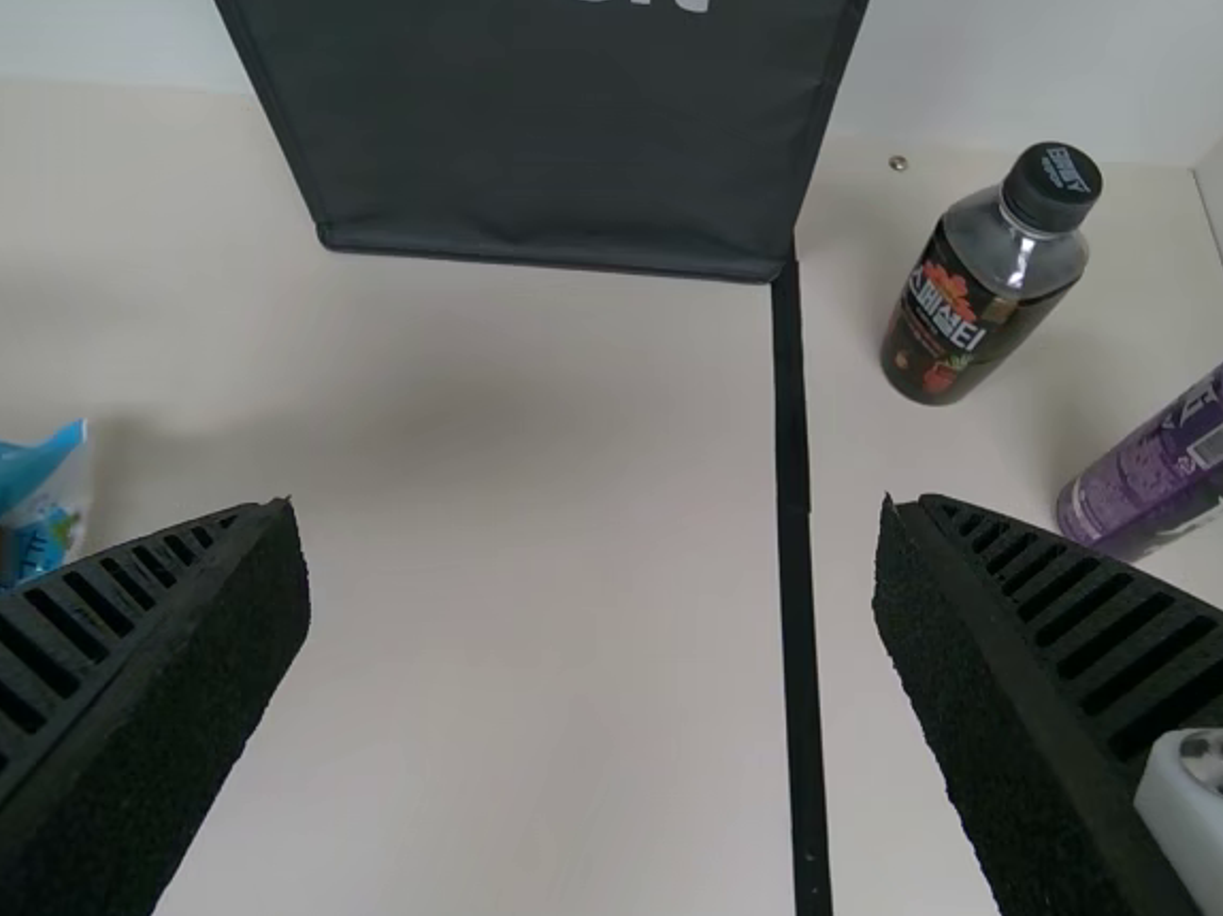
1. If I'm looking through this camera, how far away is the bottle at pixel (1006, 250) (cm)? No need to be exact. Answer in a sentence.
The depth of the bottle at pixel (1006, 250) is 40cm.
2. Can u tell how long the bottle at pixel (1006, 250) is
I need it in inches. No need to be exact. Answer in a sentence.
The length of the bottle at pixel (1006, 250) is about 7in.
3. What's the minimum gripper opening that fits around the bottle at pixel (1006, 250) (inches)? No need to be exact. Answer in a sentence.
The physical width of the bottle at pixel (1006, 250) comes out to 3in.
